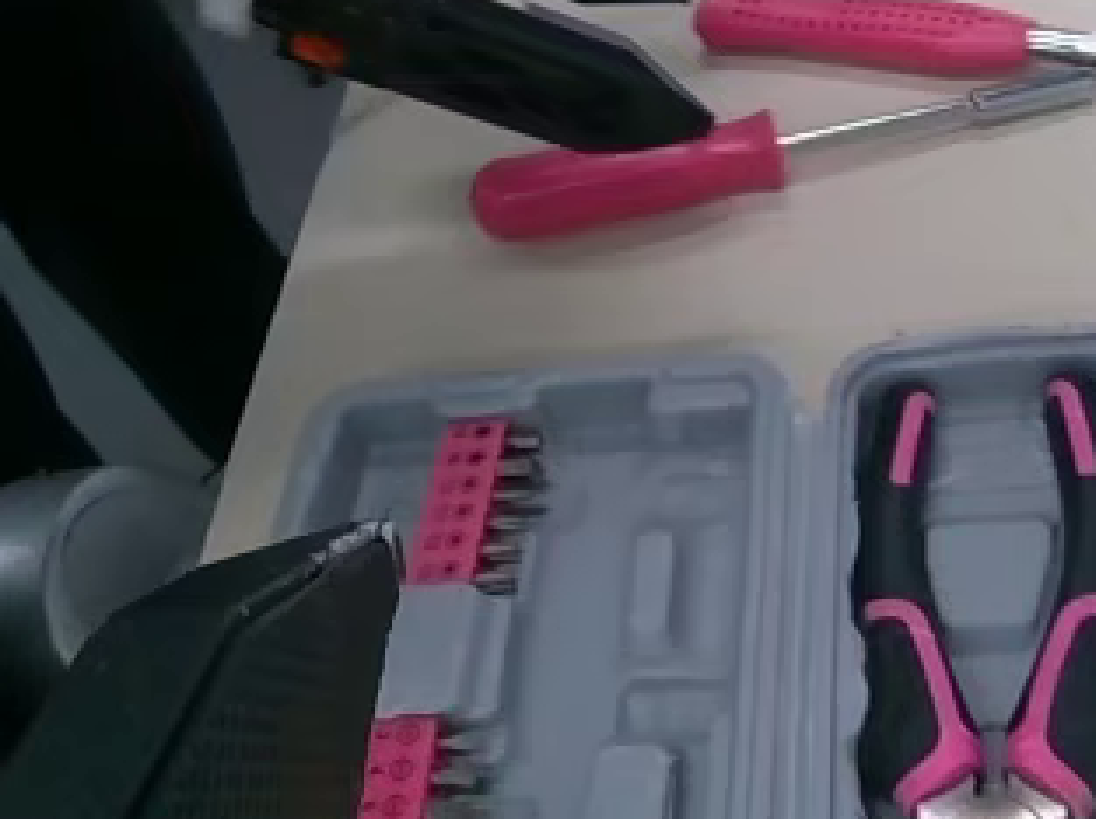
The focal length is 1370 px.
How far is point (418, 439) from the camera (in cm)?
35.2
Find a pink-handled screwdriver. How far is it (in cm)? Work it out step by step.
Pixel: (544, 194)
Edges: (474, 206), (1085, 102)
Span in pixels = √((1085 - 474)² + (206 - 102)²) = 620 px
Physical span ≈ 17.9 cm
Distance from the camera = focal length · physical span / span in pixels = 1370 · 17.9 / 620 = 39.6 cm
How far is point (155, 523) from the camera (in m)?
0.371
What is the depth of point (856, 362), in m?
0.326
